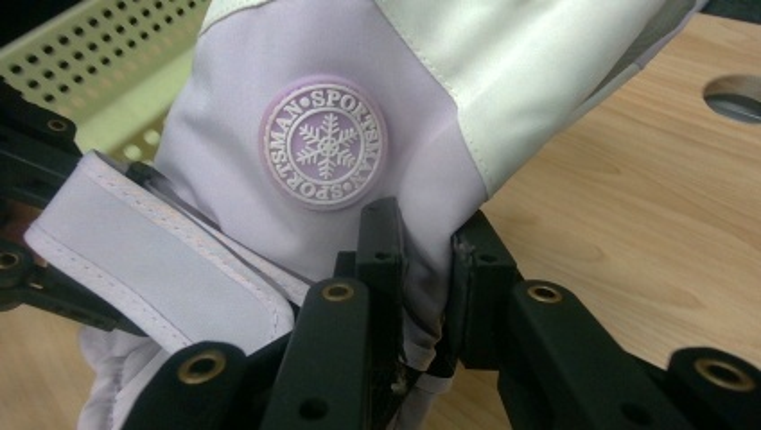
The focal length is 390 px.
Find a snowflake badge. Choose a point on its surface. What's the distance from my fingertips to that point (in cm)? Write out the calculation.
Where the fingertips would meet: pixel (410, 244), depth ~ 11.2 cm
Snowflake badge: pixel (323, 129), depth ~ 9.2 cm
Forward = object depth - fingertip depth = 9.2 - 11.2 = -2.0 cm
Right of the fingertips ~ -2.2 cm
Down from the fingertips ~ -2.9 cm
Straight-line distance = sqrt(forward**2 + right**2 + down**2) = sqrt((-2.0)**2 + (-2.2)**2 + (-2.9)**2) = 4.2 cm
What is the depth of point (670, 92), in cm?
28.2
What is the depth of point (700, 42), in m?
0.30
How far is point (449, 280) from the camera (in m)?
0.09
